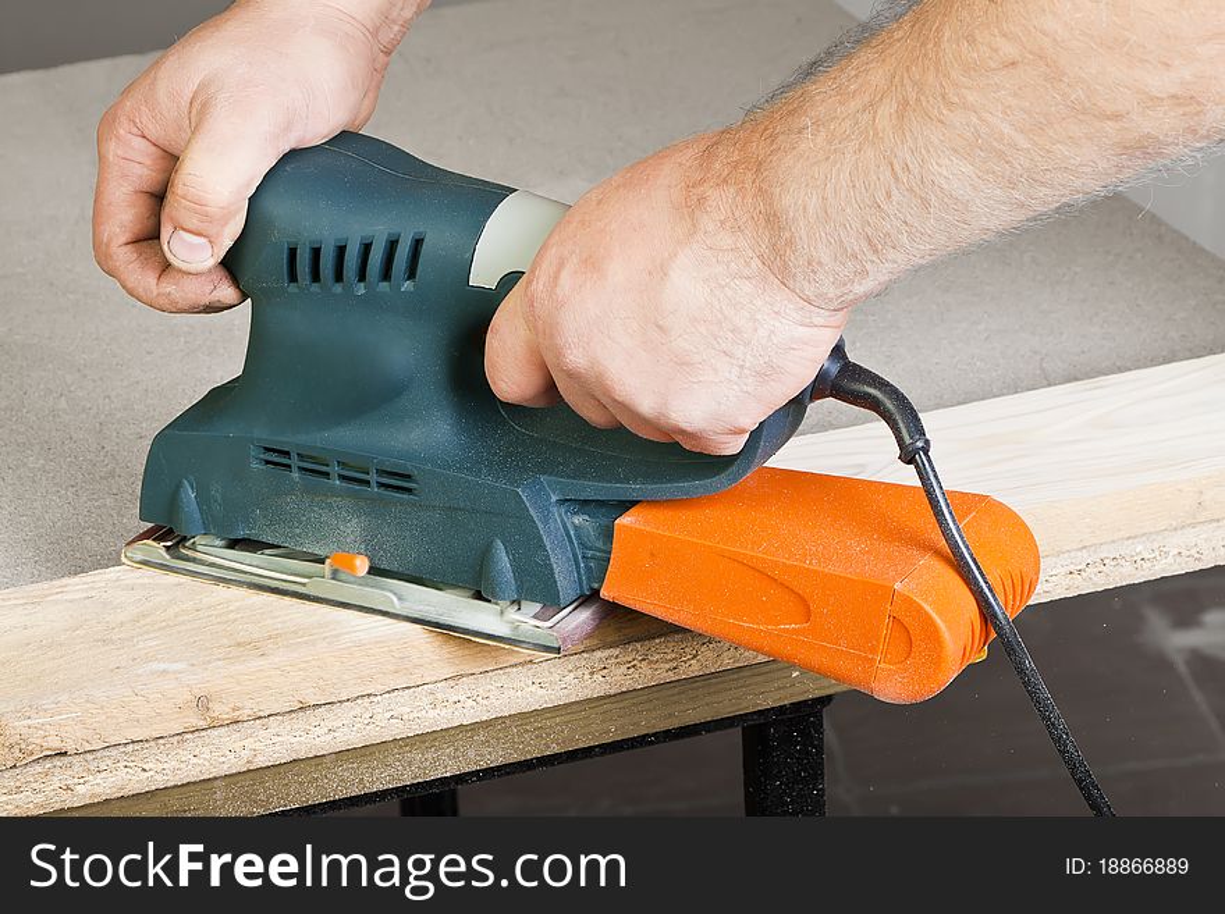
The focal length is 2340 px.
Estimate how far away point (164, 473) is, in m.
0.973
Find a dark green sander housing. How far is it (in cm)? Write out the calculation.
Pixel: (402, 395)
Edges: (230, 267), (609, 534)
Span in the image = sqrt((609 - 230)**2 + (534 - 267)**2) = 464 px
Real span ~ 18.3 cm
Distance = focal length * real span / span in the image = 2340 * 18.3 / 464 = 92.3 cm
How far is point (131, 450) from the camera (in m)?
1.112
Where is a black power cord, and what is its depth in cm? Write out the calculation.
Pixel: (977, 582)
Edges: (840, 340), (1111, 811)
Span in the image = sqrt((1111 - 840)**2 + (811 - 340)**2) = 543 px
Real span ~ 20.1 cm
Distance = focal length * real span / span in the image = 2340 * 20.1 / 543 = 86.6 cm
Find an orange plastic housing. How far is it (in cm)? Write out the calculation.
Pixel: (827, 576)
Edges: (614, 551), (1028, 597)
Span in the image = sqrt((1028 - 614)**2 + (597 - 551)**2) = 417 px
Real span ~ 15.4 cm
Distance = focal length * real span / span in the image = 2340 * 15.4 / 417 = 86.4 cm
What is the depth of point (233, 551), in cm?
96.8
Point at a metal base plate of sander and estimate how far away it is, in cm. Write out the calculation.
Pixel: (369, 589)
Edges: (127, 547), (590, 630)
Span in the image = sqrt((590 - 127)**2 + (630 - 547)**2) = 470 px
Real span ~ 18.9 cm
Distance = focal length * real span / span in the image = 2340 * 18.9 / 470 = 94.1 cm
